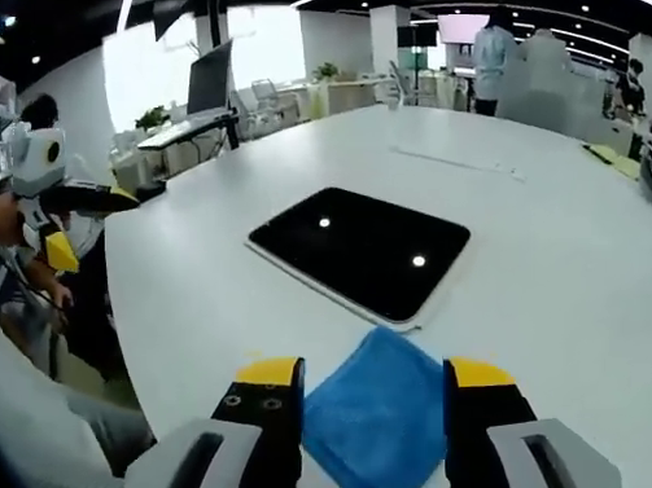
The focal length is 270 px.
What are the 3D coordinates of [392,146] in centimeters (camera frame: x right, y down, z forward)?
(14.7, -22.1, 58.0)

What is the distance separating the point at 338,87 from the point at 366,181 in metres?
3.968

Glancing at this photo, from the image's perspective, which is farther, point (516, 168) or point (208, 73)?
point (208, 73)

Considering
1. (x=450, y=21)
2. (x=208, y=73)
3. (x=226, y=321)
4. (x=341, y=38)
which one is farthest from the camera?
(x=341, y=38)

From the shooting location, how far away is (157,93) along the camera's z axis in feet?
11.384

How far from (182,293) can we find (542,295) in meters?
0.376

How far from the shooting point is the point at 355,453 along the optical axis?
4.94 inches

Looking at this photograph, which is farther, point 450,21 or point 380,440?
point 450,21

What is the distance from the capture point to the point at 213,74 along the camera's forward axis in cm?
74.7

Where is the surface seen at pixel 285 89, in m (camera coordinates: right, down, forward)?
(-0.749, -2.586, 4.070)

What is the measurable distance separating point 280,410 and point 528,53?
242.8 cm

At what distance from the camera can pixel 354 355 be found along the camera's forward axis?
18.2 centimetres

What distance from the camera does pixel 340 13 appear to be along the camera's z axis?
15.311 feet

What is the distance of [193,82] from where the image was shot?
2.808 feet

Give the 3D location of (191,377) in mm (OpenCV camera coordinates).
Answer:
(-117, 112, 192)

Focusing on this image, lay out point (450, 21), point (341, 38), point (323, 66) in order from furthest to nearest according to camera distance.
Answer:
point (341, 38), point (323, 66), point (450, 21)

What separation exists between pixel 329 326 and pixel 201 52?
536.2 cm

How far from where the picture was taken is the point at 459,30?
2.054 m

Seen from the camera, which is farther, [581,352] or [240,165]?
[240,165]

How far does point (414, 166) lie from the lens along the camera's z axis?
469 mm

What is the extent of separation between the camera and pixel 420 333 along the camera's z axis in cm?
19.7

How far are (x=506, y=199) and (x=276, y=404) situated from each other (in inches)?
15.65

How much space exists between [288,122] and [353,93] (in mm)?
1191
